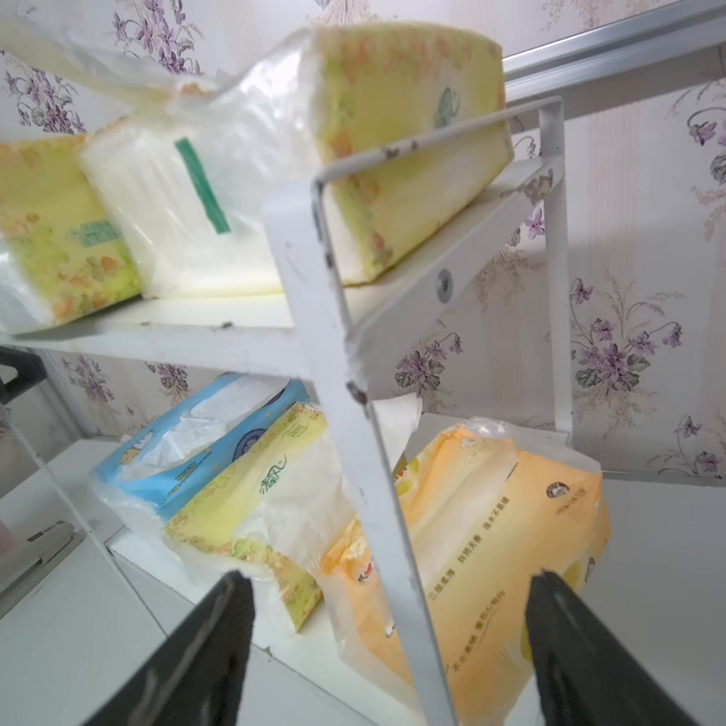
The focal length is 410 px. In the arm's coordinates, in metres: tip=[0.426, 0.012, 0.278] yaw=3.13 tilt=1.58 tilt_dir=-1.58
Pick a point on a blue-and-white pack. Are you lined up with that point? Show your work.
Blue-and-white pack: at (182, 449)
Going straight down, the gripper lands at: (384, 593)
Gap right in the image: about -0.148 m
Gap up in the image: about 0.151 m
Image right, in the arm's axes = (cos(yaw), sin(yaw)) = (cos(3.13), sin(3.13)) = (-1.000, 0.012)
Image up, in the arm's axes = (-sin(yaw), cos(yaw)) = (-0.012, -1.000)
Move = gap right * image right + gap up * image up = -0.148 * (-1.000, 0.012) + 0.151 * (-0.012, -1.000) = (0.146, -0.153) m
New position = tip + move = (0.426, 0.012) + (0.146, -0.153) = (0.572, -0.141) m
Length of the move = sqrt(0.146^2 + (-0.153)^2) = 0.211 m
Lined up (within 0.02 m)? 0.211 >= 0.02, so no
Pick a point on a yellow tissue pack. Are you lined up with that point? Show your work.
Yellow tissue pack: at (505, 512)
Going straight down, the gripper lands at: (384, 593)
Gap right in the image: about 0.044 m
Gap up in the image: about 0.088 m
Image right, in the arm's axes = (cos(yaw), sin(yaw)) = (cos(3.13), sin(3.13)) = (-1.000, 0.012)
Image up, in the arm's axes = (-sin(yaw), cos(yaw)) = (-0.012, -1.000)
Move = gap right * image right + gap up * image up = 0.044 * (-1.000, 0.012) + 0.088 * (-0.012, -1.000) = (-0.045, -0.087) m
New position = tip + move = (0.426, 0.012) + (-0.045, -0.087) = (0.381, -0.075) m
Length of the move = sqrt((-0.045)^2 + (-0.087)^2) = 0.098 m
Lined up (within 0.02 m)? 0.098 >= 0.02, so no
